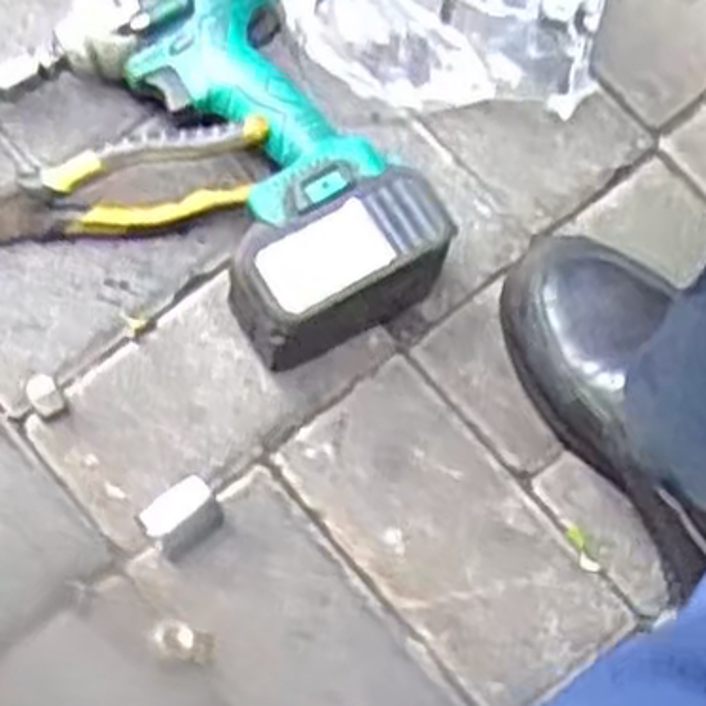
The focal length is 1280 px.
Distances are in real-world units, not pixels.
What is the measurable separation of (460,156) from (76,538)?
325mm

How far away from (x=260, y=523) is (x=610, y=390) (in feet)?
0.646

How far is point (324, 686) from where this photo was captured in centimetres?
66.9

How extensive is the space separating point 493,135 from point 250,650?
341mm

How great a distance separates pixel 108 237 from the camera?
742mm

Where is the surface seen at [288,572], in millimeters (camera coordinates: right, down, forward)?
(-35, 120, 694)

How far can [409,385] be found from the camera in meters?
0.746

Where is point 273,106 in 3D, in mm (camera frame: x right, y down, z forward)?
(-45, -136, 732)

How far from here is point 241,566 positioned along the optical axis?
690mm

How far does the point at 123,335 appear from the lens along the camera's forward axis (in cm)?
72.4

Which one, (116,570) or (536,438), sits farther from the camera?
(536,438)

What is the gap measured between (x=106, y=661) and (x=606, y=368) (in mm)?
305

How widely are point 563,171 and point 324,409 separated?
20.7 centimetres

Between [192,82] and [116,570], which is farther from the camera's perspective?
[192,82]

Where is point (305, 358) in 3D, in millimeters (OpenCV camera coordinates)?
(-27, 4, 739)

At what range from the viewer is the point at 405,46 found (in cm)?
79.2

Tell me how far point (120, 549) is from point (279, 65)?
301 mm

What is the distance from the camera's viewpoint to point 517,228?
78.0 centimetres

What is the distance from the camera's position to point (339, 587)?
69.6cm

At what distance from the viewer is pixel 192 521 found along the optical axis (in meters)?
0.680

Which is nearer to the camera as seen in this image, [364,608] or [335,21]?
[364,608]
